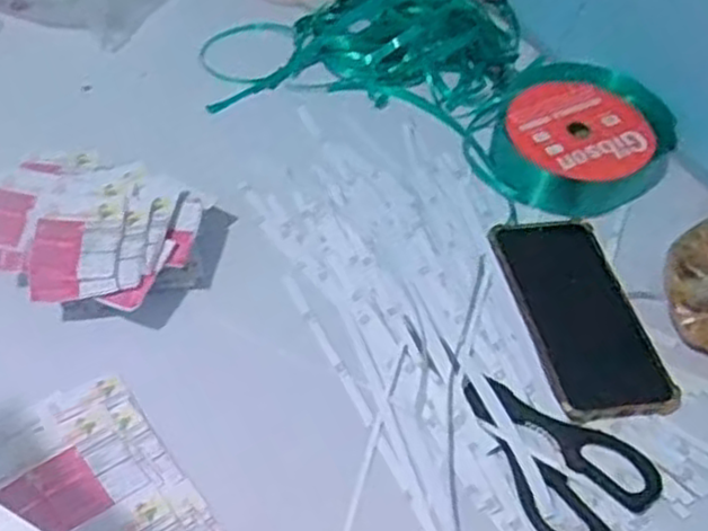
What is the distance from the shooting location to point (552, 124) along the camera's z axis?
2.216 ft

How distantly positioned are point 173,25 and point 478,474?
52.5 cm

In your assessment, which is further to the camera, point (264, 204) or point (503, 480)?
point (264, 204)

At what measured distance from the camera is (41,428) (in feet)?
1.62

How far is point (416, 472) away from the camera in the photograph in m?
0.50

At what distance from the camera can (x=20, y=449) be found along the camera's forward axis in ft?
1.58

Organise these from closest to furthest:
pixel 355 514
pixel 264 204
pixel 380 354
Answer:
pixel 355 514
pixel 380 354
pixel 264 204

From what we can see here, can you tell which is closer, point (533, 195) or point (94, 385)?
point (94, 385)

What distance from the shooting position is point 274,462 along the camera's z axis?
0.50m

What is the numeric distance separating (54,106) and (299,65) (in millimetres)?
221

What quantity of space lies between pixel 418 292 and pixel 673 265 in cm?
17.6

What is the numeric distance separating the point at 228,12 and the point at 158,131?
194 millimetres

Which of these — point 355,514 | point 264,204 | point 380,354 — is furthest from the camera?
point 264,204

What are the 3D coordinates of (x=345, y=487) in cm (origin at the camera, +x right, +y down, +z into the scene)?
(-0.5, 13.7, 49.0)

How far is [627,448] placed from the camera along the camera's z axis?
516 mm

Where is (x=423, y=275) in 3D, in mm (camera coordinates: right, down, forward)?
(49, 9, 608)

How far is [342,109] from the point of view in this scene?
732 millimetres

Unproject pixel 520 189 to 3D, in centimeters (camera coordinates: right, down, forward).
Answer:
(13.0, -5.8, 67.9)

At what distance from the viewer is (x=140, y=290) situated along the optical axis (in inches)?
20.62

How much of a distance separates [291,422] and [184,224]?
0.16m

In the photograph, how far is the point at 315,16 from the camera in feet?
2.62

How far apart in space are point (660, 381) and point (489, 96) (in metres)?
0.30

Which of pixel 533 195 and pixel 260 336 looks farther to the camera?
pixel 533 195
